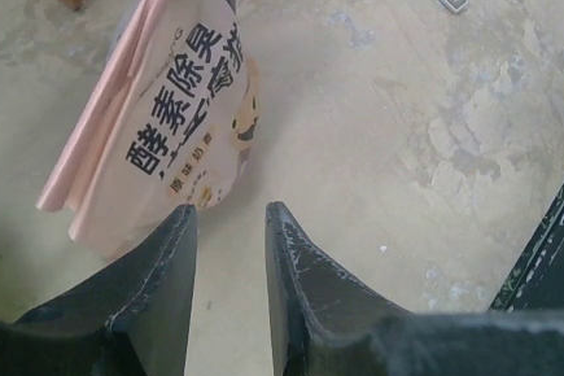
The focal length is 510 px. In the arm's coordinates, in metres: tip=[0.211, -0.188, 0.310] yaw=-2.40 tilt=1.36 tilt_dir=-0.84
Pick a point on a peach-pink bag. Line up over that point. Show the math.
Peach-pink bag: pixel (180, 123)
Where the gripper would land: (233, 345)
Offset right in the image ≈ -0.032 m
Offset up in the image ≈ 0.098 m
Image right, in the arm's axes = (cos(yaw), sin(yaw)) = (cos(-2.40), sin(-2.40)) = (-0.737, -0.675)
Image up, in the arm's axes = (-sin(yaw), cos(yaw)) = (0.675, -0.737)
Move = offset right * image right + offset up * image up = -0.032 * (-0.737, -0.675) + 0.098 * (0.675, -0.737) = (0.090, -0.051) m
Target = tip + move = (0.211, -0.188) + (0.090, -0.051) = (0.301, -0.239) m
Distance to move = sqrt(0.090^2 + (-0.051)^2) = 0.103 m
Lined up already (within 0.02 m)? 0.103 >= 0.02, so no
